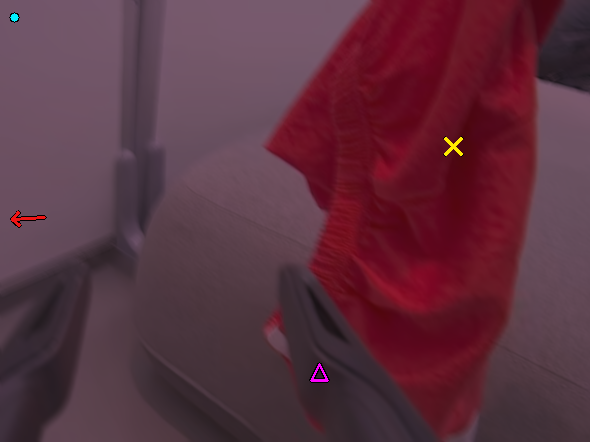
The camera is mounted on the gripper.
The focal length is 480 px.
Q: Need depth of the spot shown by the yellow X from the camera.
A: 21 cm
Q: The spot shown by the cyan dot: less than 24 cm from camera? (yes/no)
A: No
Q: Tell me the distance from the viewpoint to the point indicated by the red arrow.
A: 61 cm
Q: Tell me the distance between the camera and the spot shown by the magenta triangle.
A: 8 cm
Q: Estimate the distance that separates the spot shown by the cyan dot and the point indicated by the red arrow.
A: 27 cm
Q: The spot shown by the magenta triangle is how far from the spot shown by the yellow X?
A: 14 cm
